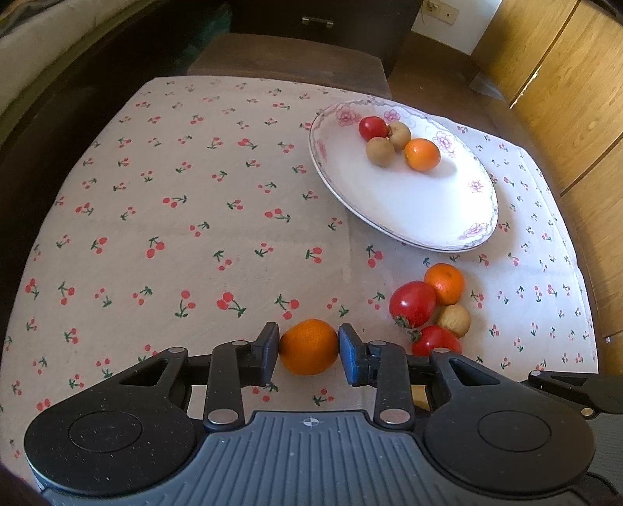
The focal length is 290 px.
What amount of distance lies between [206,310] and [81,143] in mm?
255

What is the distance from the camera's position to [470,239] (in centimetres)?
21.3

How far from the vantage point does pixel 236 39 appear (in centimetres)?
35.8

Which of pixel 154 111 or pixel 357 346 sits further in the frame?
pixel 154 111

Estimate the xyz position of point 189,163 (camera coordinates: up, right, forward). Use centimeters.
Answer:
(8.7, -10.5, 22.8)

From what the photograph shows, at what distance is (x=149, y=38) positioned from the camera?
303 millimetres

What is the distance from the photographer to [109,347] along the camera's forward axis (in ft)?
0.490

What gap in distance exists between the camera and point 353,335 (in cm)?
12.8

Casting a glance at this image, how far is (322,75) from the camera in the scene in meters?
0.334

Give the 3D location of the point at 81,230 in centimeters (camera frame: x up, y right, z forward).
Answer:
(2.6, -18.0, 17.6)

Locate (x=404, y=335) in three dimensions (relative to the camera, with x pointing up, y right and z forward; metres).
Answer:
(-0.051, 0.067, 0.197)

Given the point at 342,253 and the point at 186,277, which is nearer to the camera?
the point at 186,277

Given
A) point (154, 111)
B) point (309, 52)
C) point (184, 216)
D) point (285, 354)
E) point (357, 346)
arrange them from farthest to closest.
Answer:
point (309, 52) > point (154, 111) > point (184, 216) > point (285, 354) > point (357, 346)

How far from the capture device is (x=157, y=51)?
347 mm

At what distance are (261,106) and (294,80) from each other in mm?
79

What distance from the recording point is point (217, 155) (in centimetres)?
23.9

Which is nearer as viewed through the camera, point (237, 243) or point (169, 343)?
point (169, 343)

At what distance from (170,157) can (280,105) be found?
0.454 feet

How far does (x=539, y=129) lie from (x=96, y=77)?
1116 millimetres

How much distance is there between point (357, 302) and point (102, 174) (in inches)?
9.57

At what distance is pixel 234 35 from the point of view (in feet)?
1.192

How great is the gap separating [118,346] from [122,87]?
353mm

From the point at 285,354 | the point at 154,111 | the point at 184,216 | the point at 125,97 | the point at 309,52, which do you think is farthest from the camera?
the point at 309,52
